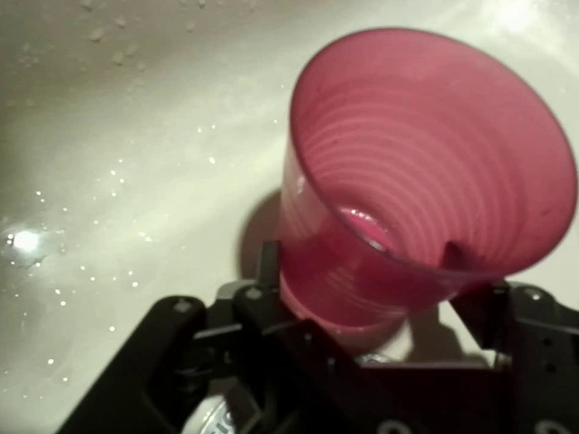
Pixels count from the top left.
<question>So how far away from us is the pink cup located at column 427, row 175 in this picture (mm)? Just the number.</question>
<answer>153</answer>
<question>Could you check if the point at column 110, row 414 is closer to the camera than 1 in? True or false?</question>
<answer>False</answer>
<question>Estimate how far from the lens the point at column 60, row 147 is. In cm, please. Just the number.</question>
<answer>17.1</answer>
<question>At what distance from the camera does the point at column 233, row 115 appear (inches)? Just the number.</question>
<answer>8.1</answer>
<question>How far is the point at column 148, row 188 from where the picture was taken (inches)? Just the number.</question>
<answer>7.0</answer>
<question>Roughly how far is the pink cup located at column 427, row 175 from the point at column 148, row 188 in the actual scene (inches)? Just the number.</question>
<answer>4.3</answer>
